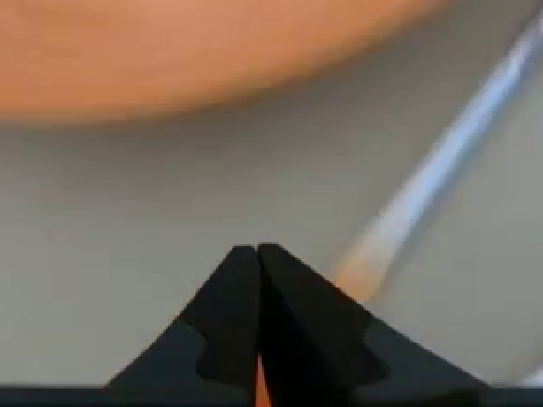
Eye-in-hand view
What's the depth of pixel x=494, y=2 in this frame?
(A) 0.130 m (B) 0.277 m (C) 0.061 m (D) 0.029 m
A
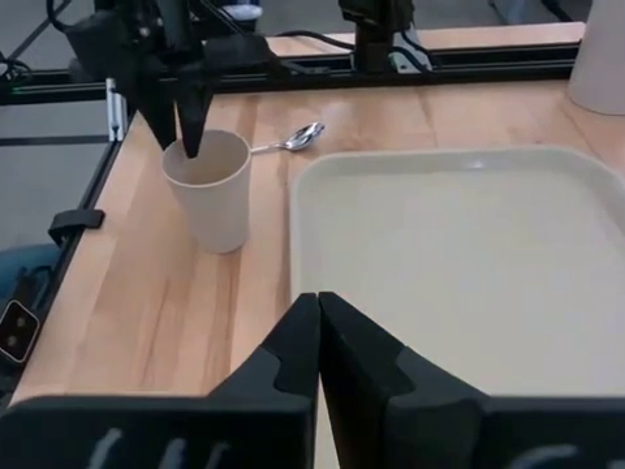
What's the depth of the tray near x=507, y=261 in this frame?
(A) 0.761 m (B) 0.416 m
B
